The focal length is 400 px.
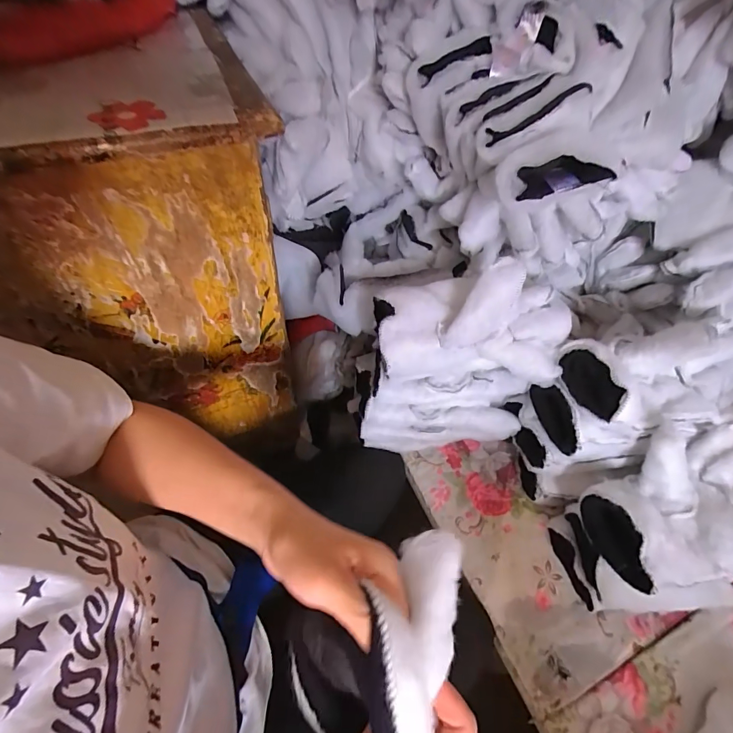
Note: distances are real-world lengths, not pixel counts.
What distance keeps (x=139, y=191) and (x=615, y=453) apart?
57.2 centimetres

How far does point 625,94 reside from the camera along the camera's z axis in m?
0.397

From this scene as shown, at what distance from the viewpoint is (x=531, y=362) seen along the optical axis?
47.5cm

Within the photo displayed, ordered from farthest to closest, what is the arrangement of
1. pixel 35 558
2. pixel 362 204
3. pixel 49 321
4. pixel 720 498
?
pixel 362 204
pixel 720 498
pixel 49 321
pixel 35 558

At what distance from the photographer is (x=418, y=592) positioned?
0.234 m

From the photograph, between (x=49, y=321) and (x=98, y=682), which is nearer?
(x=98, y=682)

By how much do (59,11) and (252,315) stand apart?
307mm

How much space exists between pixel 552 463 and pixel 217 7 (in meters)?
0.646

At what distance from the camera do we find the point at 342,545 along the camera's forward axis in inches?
9.60

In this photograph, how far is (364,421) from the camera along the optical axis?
0.532 meters

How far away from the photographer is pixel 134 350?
1.484 ft

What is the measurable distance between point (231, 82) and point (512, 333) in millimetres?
383

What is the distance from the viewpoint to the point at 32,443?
0.260 meters

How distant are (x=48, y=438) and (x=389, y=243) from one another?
0.547 meters

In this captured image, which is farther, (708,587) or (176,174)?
(708,587)

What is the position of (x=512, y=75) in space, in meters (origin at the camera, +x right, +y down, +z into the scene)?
(0.147, -0.293, 0.400)

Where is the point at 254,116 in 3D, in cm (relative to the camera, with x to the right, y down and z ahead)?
(-8.7, -19.5, 30.9)

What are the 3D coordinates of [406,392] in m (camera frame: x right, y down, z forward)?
(0.052, 0.033, 0.511)

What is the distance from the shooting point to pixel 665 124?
406mm

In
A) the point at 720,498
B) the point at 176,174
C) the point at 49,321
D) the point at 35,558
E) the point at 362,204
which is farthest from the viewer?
the point at 362,204

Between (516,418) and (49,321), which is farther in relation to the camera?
(516,418)

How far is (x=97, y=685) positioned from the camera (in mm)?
207

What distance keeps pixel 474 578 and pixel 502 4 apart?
642 mm
